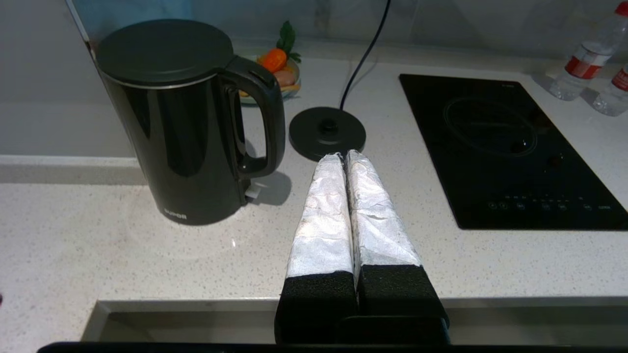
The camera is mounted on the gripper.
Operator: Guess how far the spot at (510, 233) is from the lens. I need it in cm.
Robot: Estimated at 49.1cm.
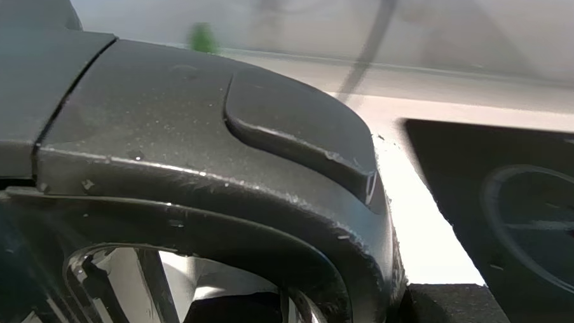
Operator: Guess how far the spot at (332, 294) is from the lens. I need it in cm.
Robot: Estimated at 7.7cm.
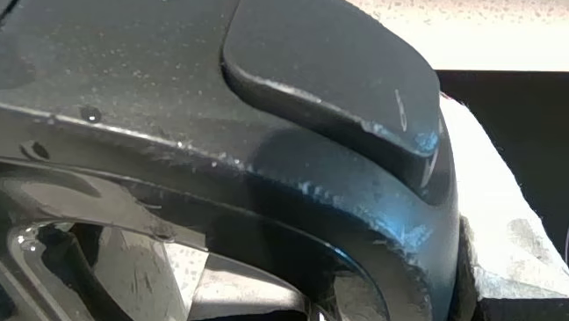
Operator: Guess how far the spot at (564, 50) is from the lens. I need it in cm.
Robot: Estimated at 42.2cm.
